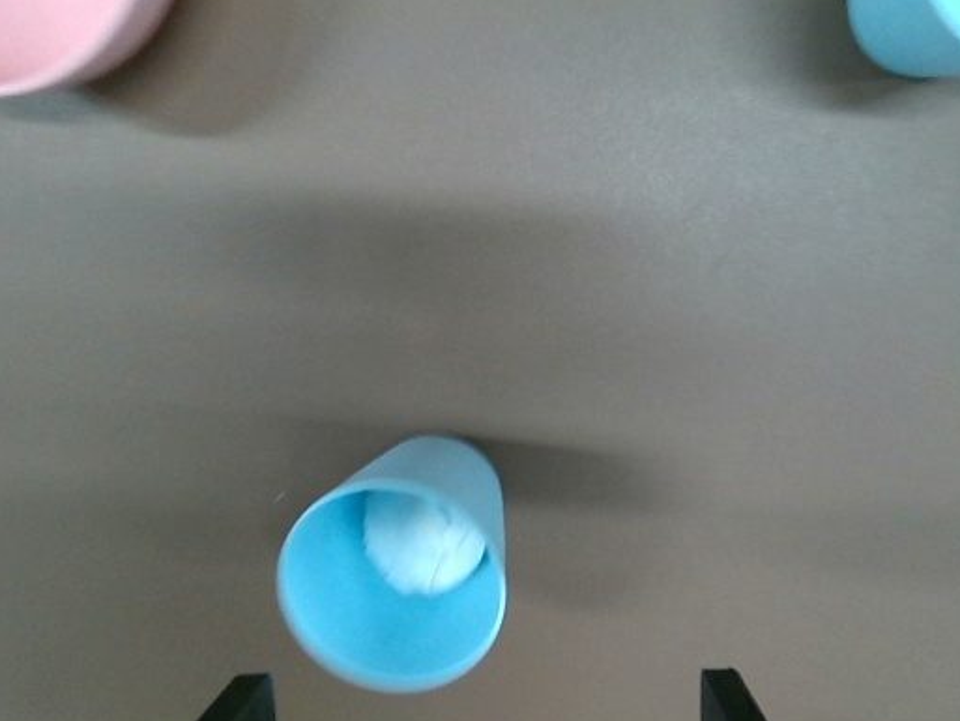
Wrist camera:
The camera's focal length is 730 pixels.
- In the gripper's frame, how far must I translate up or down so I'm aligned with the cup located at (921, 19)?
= up by 6.6 inches
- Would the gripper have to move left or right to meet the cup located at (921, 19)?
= right
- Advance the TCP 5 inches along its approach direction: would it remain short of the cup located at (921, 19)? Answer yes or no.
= no
